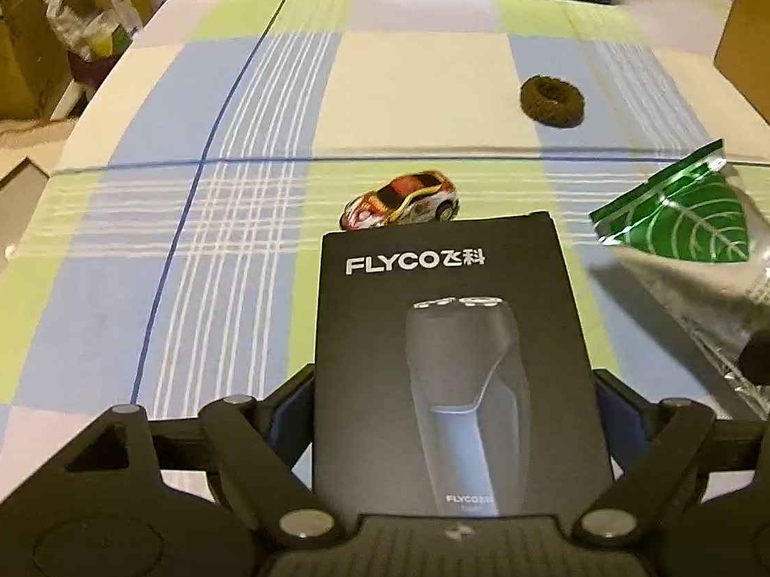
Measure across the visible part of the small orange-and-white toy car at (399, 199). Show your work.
Physical size: about 5.8 cm
Endpoints: (347, 205), (456, 193)
Size in pixels = sqrt((456 - 347)^2 + (205 - 193)^2) = 110 px
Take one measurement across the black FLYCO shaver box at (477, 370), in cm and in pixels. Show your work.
Physical size: about 7.4 cm
Endpoints: (316, 370), (590, 370)
Size in pixels = 590 - 316 = 274 px
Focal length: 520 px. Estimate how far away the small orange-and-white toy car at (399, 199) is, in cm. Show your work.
Depth = focal length * physical size / size in pixels = 520 * 5.8 / 110 = 27.4 cm
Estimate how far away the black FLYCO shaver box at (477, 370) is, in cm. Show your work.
Depth = focal length * physical size / size in pixels = 520 * 7.4 / 274 = 14.0 cm
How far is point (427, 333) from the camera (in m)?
0.140
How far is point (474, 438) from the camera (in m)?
0.123
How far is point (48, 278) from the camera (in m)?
0.223
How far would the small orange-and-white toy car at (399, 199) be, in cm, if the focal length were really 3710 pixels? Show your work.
Depth = focal length * physical size / size in pixels = 3710 * 5.8 / 110 = 195.6 cm
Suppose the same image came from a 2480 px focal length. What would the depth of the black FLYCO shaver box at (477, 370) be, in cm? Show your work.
Depth = focal length * physical size / size in pixels = 2480 * 7.4 / 274 = 67.0 cm
